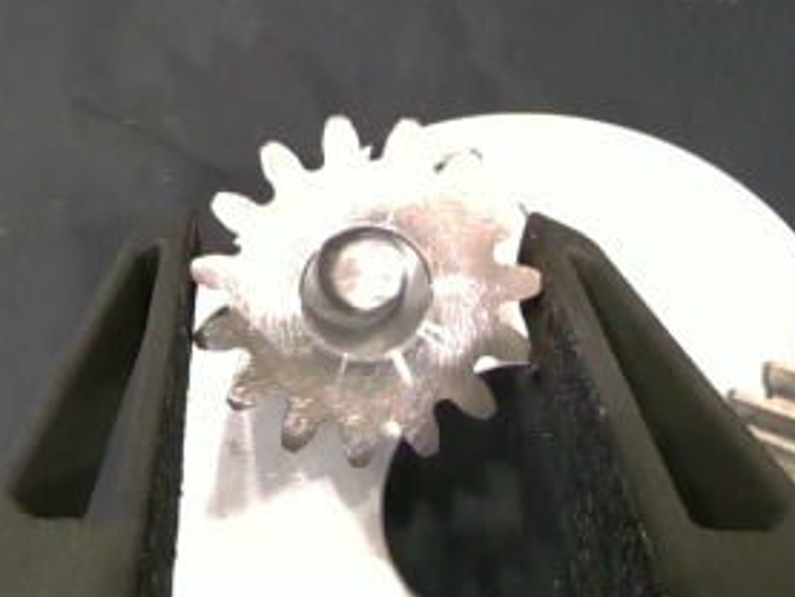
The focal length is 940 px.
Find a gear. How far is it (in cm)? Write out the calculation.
Pixel: (371, 285)
Edges: (222, 291), (538, 291)
Span in pixels = 538 - 222 = 316 px
True span ≈ 3.8 cm
Distance from the camera = focal length * true span / span in pixels = 940 * 3.8 / 316 = 11.3 cm
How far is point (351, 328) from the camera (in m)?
0.115
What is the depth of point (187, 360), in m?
0.106
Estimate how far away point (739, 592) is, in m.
0.072
